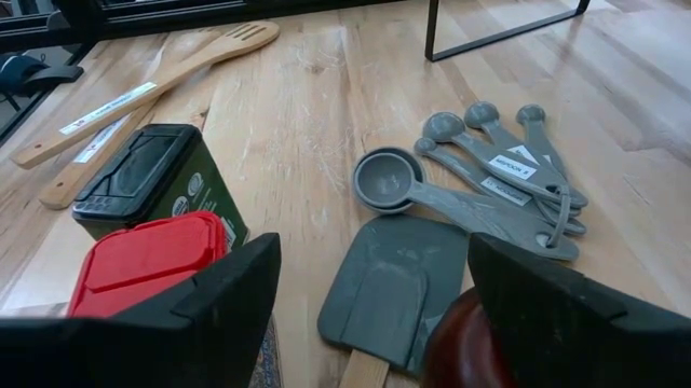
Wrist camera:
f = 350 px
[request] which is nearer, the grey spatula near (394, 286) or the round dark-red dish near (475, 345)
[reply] round dark-red dish
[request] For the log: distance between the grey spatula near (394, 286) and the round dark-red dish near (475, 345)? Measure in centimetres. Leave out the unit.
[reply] 8.2
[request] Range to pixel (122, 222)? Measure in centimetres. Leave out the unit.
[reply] 13.0
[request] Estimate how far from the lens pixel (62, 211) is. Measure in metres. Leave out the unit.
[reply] 0.247
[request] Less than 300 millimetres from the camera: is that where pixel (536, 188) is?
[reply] yes
